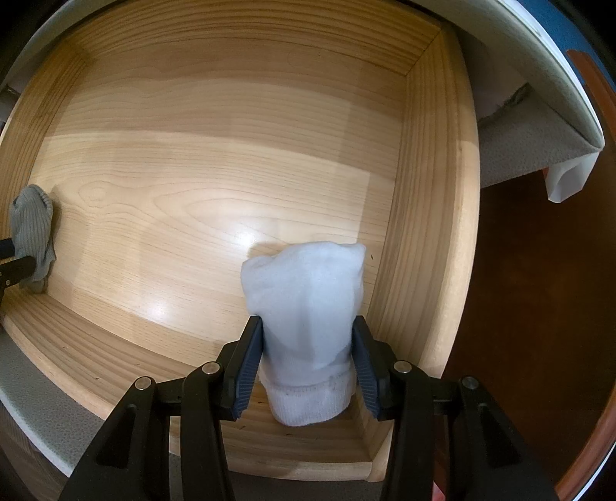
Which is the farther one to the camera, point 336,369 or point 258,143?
point 258,143

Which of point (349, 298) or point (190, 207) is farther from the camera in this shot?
point (190, 207)

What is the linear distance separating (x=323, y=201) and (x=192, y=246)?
92 millimetres

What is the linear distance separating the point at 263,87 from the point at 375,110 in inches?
3.55

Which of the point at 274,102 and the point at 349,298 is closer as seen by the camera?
the point at 349,298

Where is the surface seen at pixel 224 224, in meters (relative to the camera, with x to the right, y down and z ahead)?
(-0.051, -0.026, 0.147)

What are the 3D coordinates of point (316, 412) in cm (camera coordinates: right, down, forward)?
(0.7, 7.6, 10.5)

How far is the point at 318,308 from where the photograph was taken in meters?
0.098

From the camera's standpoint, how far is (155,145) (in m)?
0.140

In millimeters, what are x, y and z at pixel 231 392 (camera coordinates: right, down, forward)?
(-23, 41, 65)

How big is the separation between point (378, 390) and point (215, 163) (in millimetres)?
159

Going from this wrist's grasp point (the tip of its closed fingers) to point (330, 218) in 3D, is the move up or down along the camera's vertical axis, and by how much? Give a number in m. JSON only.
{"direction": "up", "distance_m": 0.066}

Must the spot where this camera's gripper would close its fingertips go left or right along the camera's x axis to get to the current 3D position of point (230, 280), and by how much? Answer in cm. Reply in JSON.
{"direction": "left", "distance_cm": 4.9}

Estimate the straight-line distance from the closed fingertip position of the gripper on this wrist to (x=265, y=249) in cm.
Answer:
5.7

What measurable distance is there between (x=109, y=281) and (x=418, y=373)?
0.677 ft

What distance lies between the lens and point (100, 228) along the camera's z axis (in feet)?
0.448

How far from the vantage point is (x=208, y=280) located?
0.149 meters

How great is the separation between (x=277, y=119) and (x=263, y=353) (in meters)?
0.152

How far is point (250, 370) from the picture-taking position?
85 millimetres

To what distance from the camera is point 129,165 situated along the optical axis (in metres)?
0.138

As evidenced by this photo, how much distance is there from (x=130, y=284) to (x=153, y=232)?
44 mm

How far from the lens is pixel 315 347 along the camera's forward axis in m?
0.099

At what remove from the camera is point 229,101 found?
0.472 ft

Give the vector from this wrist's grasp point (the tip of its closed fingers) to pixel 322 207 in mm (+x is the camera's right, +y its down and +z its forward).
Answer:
(11, -73, 22)

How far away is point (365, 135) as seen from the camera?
0.153 meters
